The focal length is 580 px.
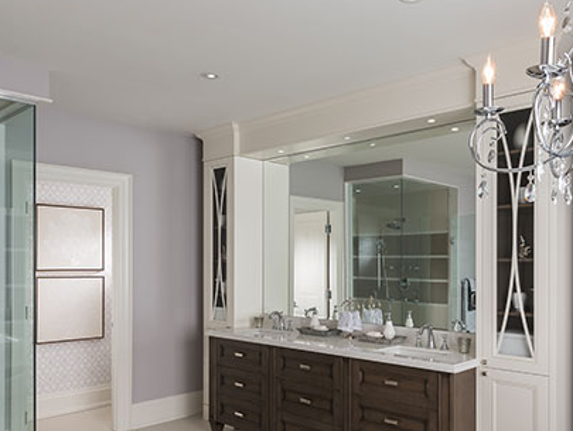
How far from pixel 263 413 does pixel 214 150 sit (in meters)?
2.36

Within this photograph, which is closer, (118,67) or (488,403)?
(488,403)

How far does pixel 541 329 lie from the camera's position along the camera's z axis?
296cm

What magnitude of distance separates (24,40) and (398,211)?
2.52 m

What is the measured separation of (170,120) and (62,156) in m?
0.88

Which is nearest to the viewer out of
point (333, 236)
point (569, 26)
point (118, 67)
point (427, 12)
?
point (569, 26)

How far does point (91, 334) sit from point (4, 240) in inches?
101

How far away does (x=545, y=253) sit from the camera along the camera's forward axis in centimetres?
297

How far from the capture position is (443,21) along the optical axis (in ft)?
9.41

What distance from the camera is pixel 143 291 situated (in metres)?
5.22

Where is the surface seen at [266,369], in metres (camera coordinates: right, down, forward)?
(-0.14, 1.15, 4.26)

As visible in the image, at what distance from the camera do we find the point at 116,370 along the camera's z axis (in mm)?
5058

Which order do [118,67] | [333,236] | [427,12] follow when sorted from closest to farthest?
[427,12] → [118,67] → [333,236]

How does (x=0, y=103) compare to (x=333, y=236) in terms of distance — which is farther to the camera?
(x=333, y=236)

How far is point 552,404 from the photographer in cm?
288

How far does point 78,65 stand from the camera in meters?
3.76

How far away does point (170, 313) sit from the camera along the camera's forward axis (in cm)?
541

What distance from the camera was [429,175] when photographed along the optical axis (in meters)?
4.01

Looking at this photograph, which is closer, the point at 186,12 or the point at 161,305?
the point at 186,12

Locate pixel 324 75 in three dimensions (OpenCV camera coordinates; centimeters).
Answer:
(25, -88, 375)

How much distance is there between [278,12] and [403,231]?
1871 millimetres

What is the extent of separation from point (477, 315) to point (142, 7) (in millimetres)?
2398

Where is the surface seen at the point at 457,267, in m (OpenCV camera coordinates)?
(1.12, 0.34, 3.69)
